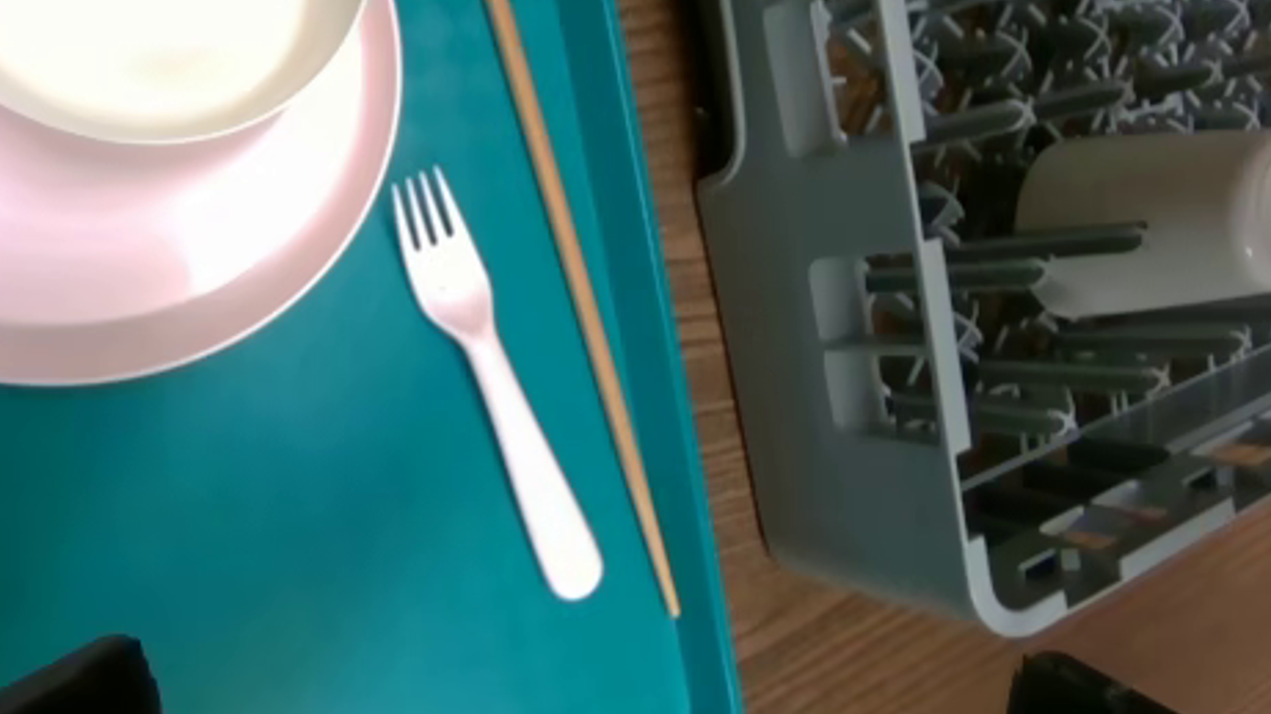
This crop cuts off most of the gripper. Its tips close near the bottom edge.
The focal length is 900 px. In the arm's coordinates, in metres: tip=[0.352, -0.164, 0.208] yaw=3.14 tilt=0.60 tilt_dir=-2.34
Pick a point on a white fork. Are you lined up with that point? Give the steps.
White fork: pixel (450, 282)
Where the gripper would land, going straight down: (298, 447)
Error right in the picture: about 0.048 m
Error up in the picture: about 0.054 m
Picture right, in the arm's axes = (cos(yaw), sin(yaw)) = (cos(3.14), sin(3.14)) = (-1.000, 0.002)
Picture up, in the arm's axes = (-sin(yaw), cos(yaw)) = (-0.002, -1.000)
Move = error right * picture right + error up * picture up = 0.048 * (-1.000, 0.002) + 0.054 * (-0.002, -1.000) = (-0.048, -0.054) m
New position = tip + move = (0.352, -0.164) + (-0.048, -0.054) = (0.304, -0.218) m
Distance to move = sqrt((-0.048)^2 + (-0.054)^2) = 0.072 m
Lined up (within 0.02 m)? 0.072 >= 0.02, so no
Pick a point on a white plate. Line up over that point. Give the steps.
White plate: pixel (20, 255)
Where the gripper would land, going straight down: (298, 447)
Error right in the picture: about -0.076 m
Error up in the picture: about 0.058 m
Picture right, in the arm's axes = (cos(yaw), sin(yaw)) = (cos(3.14), sin(3.14)) = (-1.000, 0.002)
Picture up, in the arm's axes = (-sin(yaw), cos(yaw)) = (-0.002, -1.000)
Move = error right * picture right + error up * picture up = -0.076 * (-1.000, 0.002) + 0.058 * (-0.002, -1.000) = (0.076, -0.058) m
New position = tip + move = (0.352, -0.164) + (0.076, -0.058) = (0.428, -0.222) m
Distance to move = sqrt(0.076^2 + (-0.058)^2) = 0.096 m
Lined up already (within 0.02 m)? 0.096 >= 0.02, so no
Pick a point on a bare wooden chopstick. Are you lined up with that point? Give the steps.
Bare wooden chopstick: pixel (500, 4)
Where the gripper would land, going straight down: (298, 447)
Error right in the picture: about 0.064 m
Error up in the picture: about 0.148 m
Picture right, in the arm's axes = (cos(yaw), sin(yaw)) = (cos(3.14), sin(3.14)) = (-1.000, 0.002)
Picture up, in the arm's axes = (-sin(yaw), cos(yaw)) = (-0.002, -1.000)
Move = error right * picture right + error up * picture up = 0.064 * (-1.000, 0.002) + 0.148 * (-0.002, -1.000) = (-0.064, -0.148) m
New position = tip + move = (0.352, -0.164) + (-0.064, -0.148) = (0.288, -0.312) m
Distance to move = sqrt((-0.064)^2 + (-0.148)^2) = 0.161 m
Lined up (within 0.02 m)? 0.161 >= 0.02, so no
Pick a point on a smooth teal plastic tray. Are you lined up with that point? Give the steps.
Smooth teal plastic tray: pixel (241, 508)
Where the gripper would land, going straight down: (298, 447)
Error right in the picture: about -0.018 m
Error up in the picture: about -0.018 m
Picture right, in the arm's axes = (cos(yaw), sin(yaw)) = (cos(3.14), sin(3.14)) = (-1.000, 0.002)
Picture up, in the arm's axes = (-sin(yaw), cos(yaw)) = (-0.002, -1.000)
Move = error right * picture right + error up * picture up = -0.018 * (-1.000, 0.002) + (-0.018) * (-0.002, -1.000) = (0.018, 0.018) m
New position = tip + move = (0.352, -0.164) + (0.018, 0.018) = (0.370, -0.146) m
Distance to move = sqrt(0.018^2 + 0.018^2) = 0.025 m
Lined up (within 0.02 m)? 0.025 >= 0.02, so no
